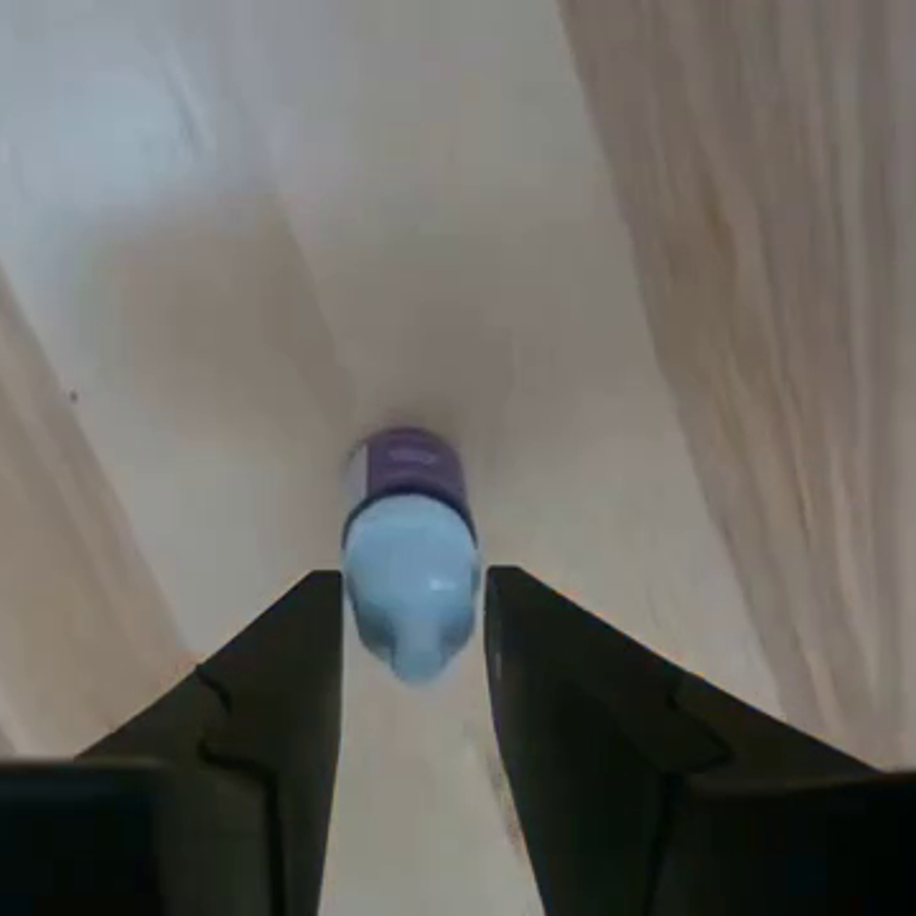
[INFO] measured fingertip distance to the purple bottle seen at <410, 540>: 0.011 metres
